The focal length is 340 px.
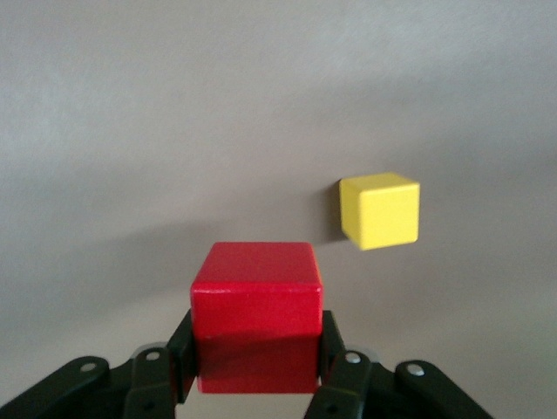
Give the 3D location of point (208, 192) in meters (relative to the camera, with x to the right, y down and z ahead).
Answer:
(-0.061, -0.015, 0.297)

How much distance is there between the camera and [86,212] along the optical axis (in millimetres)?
290

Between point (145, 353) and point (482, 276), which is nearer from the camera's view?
point (145, 353)

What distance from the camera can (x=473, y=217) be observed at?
0.336 m

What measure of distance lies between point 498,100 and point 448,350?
0.272 m

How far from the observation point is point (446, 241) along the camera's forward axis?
340 millimetres

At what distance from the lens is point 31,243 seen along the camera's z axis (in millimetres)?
292

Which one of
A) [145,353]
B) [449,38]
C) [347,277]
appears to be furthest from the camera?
[347,277]

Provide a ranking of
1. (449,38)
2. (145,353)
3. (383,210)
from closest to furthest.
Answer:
1. (145,353)
2. (383,210)
3. (449,38)

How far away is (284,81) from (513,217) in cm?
27.0

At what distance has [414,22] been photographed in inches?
10.89

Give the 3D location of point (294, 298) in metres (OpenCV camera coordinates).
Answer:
(0.006, 0.034, 0.129)

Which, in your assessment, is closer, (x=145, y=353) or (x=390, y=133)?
(x=145, y=353)

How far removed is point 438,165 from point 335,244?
122 millimetres

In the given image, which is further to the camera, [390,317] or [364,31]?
[390,317]

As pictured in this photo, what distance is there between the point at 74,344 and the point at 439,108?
0.407 metres

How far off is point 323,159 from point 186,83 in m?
0.130

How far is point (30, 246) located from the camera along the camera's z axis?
29.2 centimetres

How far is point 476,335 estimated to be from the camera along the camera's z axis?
0.380 metres

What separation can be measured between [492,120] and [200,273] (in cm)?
30.6

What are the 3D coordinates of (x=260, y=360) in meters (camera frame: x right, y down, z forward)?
(-0.007, 0.061, 0.135)

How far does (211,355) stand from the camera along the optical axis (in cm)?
13.5

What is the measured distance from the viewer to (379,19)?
0.895ft
